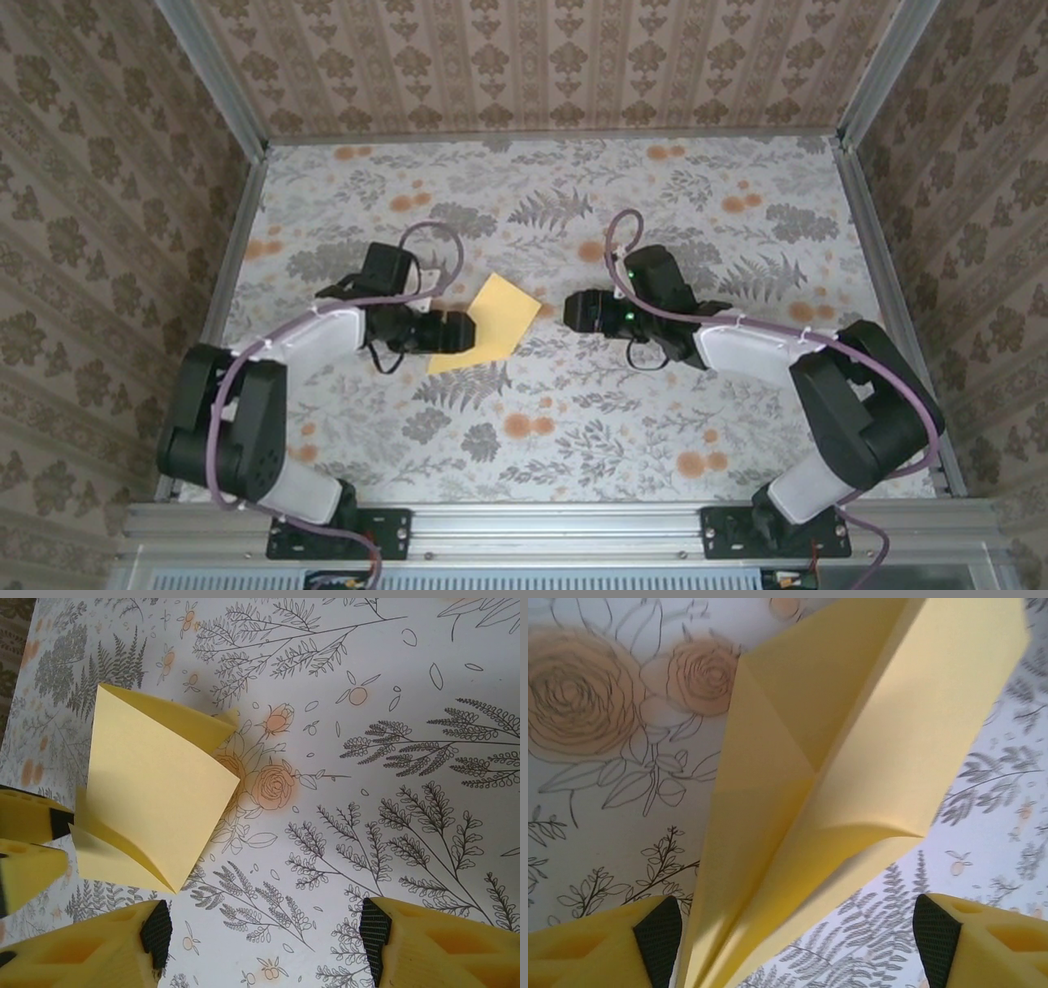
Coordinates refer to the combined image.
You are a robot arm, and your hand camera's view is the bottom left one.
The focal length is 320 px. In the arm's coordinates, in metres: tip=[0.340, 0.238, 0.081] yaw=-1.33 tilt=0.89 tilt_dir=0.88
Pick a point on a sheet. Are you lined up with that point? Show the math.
Sheet: at (155, 785)
Going straight down, the gripper lands at: (351, 896)
Offset right in the image ≈ -0.104 m
Offset up in the image ≈ 0.064 m
Image right, in the arm's axes = (cos(yaw), sin(yaw)) = (cos(-1.33), sin(-1.33)) = (0.238, -0.971)
Image up, in the arm's axes = (-sin(yaw), cos(yaw)) = (0.971, 0.238)
Move = offset right × image right + offset up × image up = -0.104 × (0.238, -0.971) + 0.064 × (0.971, 0.238) = (0.037, 0.116) m
Target = tip + move = (0.340, 0.238) + (0.037, 0.116) = (0.377, 0.354) m
Distance to move = √(0.037² + 0.116²) = 0.122 m
Lined up (within 0.02 m)? 0.122 ≥ 0.02, so no
